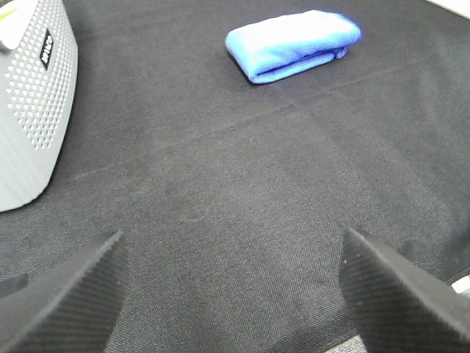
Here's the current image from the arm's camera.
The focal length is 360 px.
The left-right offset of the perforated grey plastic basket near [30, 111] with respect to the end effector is 211 mm left.
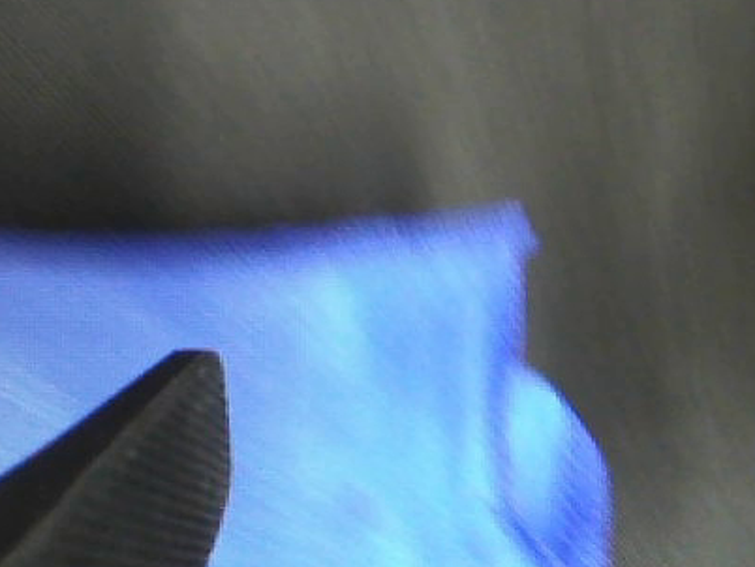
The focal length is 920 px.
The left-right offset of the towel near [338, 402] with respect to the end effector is 42 mm left.
